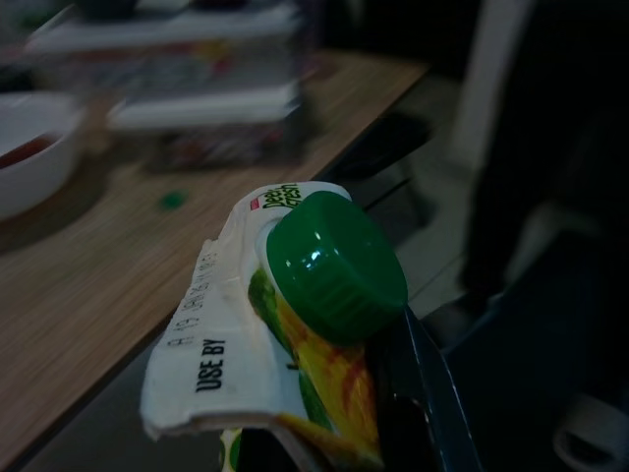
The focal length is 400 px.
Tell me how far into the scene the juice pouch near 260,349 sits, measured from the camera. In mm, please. 60 mm
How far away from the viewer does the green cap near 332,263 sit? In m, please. 0.061 m
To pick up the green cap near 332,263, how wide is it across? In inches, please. 1.0 in
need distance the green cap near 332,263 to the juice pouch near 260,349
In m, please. 0.017 m
